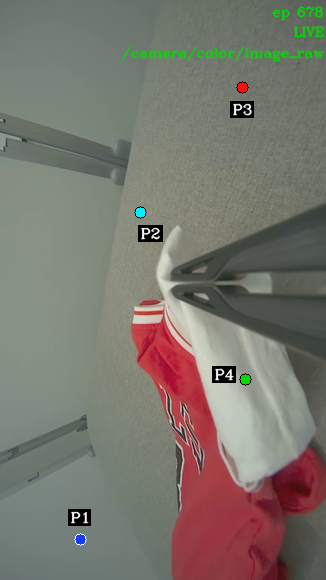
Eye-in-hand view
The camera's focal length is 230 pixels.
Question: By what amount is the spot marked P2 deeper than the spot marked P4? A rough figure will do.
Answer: 18 centimeters

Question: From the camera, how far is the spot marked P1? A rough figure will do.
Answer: 64 centimeters

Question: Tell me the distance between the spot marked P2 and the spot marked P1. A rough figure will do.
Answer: 93 centimeters

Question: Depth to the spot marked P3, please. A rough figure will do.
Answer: 16 centimeters

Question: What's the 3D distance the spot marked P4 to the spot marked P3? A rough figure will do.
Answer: 20 centimeters

